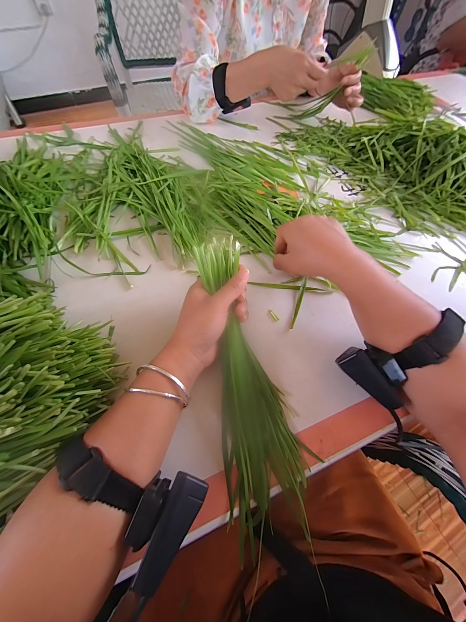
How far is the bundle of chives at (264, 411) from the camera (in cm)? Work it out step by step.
Opposite edges: (210, 240), (252, 549)
True size ≈ 35.0 cm
Apparent size = √((252 - 210)² + (549 - 240)²) = 312 px
Focal length ≈ 240 px
Depth = focal length × true size / apparent size = 240 × 35.0 / 312 = 26.9 cm
